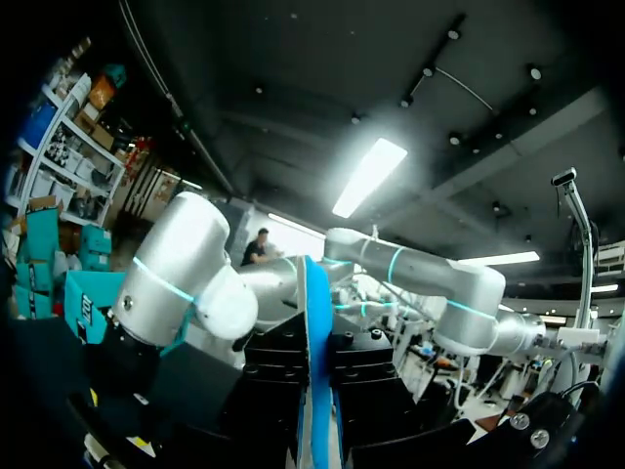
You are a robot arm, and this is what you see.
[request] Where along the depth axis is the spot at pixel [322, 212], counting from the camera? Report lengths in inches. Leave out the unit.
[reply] 184.1
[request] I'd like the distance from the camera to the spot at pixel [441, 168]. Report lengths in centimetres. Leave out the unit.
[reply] 206.5
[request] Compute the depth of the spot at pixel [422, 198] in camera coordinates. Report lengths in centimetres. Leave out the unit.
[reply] 258.3
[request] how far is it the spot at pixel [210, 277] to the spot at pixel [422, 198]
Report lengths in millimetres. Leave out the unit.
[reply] 2899
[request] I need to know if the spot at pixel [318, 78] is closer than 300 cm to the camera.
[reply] yes
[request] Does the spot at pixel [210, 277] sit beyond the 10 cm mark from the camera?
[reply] yes
